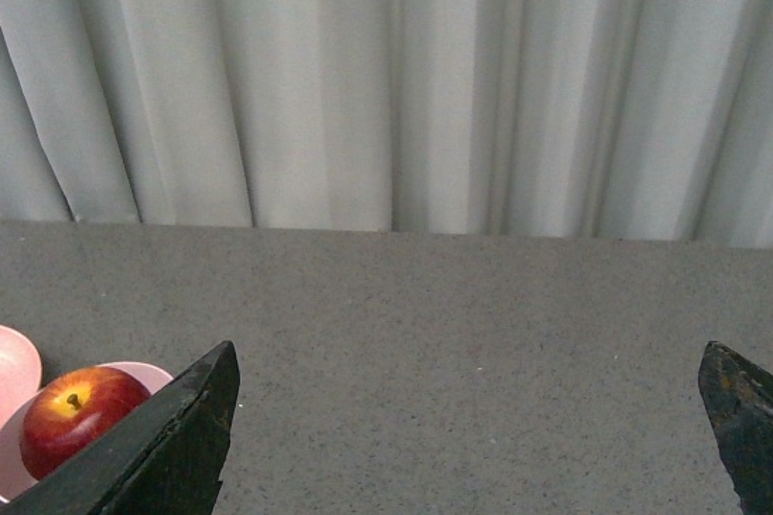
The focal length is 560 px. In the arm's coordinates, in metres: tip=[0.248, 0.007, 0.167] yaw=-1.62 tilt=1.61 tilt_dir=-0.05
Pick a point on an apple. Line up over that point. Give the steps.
Apple: at (81, 409)
Spot straight below the gripper: below the picture
Error right in the picture: about -0.217 m
Error up in the picture: about 0.174 m
Picture right, in the arm's axes = (cos(yaw), sin(yaw)) = (cos(-1.62), sin(-1.62)) = (-0.049, -0.999)
Picture up, in the arm's axes = (-sin(yaw), cos(yaw)) = (0.999, -0.049)
Move = error right * picture right + error up * picture up = -0.217 * (-0.049, -0.999) + 0.174 * (0.999, -0.049) = (0.184, 0.208) m
Target = tip + move = (0.248, 0.007) + (0.184, 0.208) = (0.432, 0.215) m
Distance to move = sqrt(0.184^2 + 0.208^2) = 0.278 m
Lined up already (within 0.02 m)? 0.278 >= 0.02, so no
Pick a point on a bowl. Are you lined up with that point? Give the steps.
Bowl: at (2, 460)
Spot straight below the gripper: below the picture
Error right in the picture: about -0.285 m
Error up in the picture: about 0.176 m
Picture right, in the arm's axes = (cos(yaw), sin(yaw)) = (cos(-1.62), sin(-1.62)) = (-0.049, -0.999)
Picture up, in the arm's axes = (-sin(yaw), cos(yaw)) = (0.999, -0.049)
Move = error right * picture right + error up * picture up = -0.285 * (-0.049, -0.999) + 0.176 * (0.999, -0.049) = (0.190, 0.276) m
Target = tip + move = (0.248, 0.007) + (0.190, 0.276) = (0.438, 0.283) m
Distance to move = sqrt(0.190^2 + 0.276^2) = 0.335 m
Lined up (within 0.02 m)? 0.335 >= 0.02, so no
